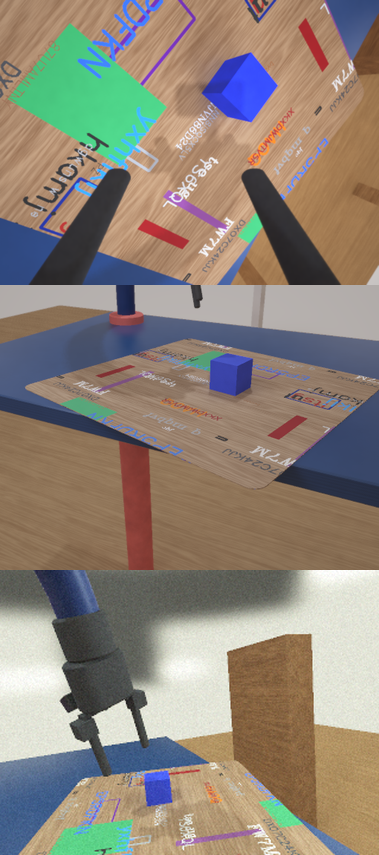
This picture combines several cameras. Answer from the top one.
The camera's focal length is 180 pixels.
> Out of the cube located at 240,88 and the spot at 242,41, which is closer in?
the cube located at 240,88
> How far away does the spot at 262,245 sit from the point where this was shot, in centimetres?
181.5 cm
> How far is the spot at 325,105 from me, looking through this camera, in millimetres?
286 mm
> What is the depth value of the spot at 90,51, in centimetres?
16.5 cm
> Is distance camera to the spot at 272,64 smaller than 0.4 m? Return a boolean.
true
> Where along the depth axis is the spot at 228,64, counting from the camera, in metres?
0.194 m
